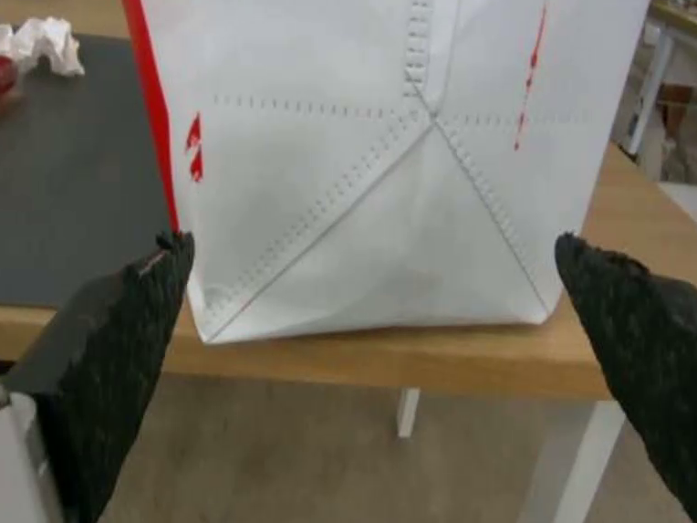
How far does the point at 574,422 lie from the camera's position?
39.0cm

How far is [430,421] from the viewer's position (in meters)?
1.22

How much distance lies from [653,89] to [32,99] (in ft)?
4.66

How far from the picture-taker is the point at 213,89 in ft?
0.61

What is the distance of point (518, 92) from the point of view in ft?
0.65

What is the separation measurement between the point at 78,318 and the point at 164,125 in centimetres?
14.5

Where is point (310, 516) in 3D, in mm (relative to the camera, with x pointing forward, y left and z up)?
(997, 84, -426)

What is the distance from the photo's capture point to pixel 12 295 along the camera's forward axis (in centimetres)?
24.7

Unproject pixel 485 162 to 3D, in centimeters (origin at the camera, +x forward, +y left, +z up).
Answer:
(20.9, -6.4, 3.5)

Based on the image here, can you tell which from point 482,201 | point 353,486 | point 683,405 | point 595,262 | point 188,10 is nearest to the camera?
point 683,405

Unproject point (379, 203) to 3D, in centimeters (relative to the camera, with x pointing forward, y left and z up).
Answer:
(21.1, -1.5, 2.0)

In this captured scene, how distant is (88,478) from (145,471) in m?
1.08

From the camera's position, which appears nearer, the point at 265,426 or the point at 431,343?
the point at 431,343

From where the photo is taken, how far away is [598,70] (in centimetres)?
20.5

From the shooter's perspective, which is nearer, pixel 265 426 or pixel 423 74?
pixel 423 74

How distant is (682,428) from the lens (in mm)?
86

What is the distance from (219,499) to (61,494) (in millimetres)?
1023

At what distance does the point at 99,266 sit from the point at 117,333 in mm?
212

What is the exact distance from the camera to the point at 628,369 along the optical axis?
100mm

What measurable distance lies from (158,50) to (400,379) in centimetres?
18.3

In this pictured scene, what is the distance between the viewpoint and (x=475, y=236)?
0.23 m

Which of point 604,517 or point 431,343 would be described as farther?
point 604,517

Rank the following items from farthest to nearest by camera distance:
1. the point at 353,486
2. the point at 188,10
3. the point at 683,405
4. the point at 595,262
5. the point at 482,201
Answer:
1. the point at 353,486
2. the point at 482,201
3. the point at 188,10
4. the point at 595,262
5. the point at 683,405
